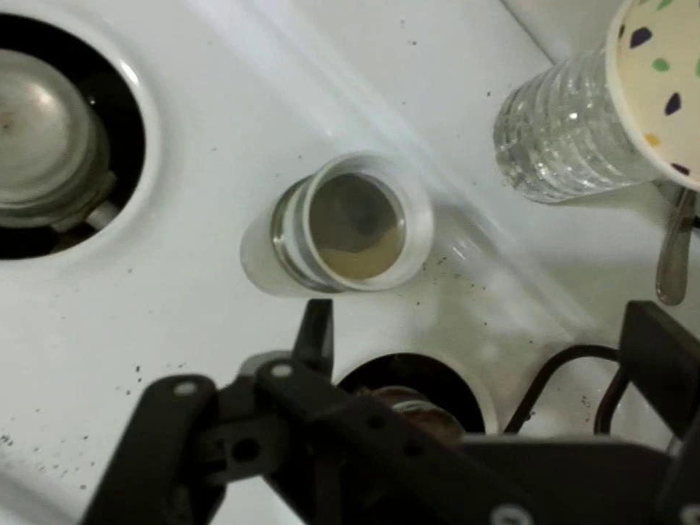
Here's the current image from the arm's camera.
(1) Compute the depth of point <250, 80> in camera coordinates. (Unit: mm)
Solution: 261mm.
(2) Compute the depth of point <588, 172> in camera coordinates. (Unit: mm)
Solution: 228mm.
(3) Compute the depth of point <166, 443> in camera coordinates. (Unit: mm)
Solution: 93mm.
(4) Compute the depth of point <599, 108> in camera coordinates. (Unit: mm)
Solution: 205mm.
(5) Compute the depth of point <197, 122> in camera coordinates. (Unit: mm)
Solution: 251mm.
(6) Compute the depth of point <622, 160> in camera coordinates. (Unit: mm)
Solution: 209mm.
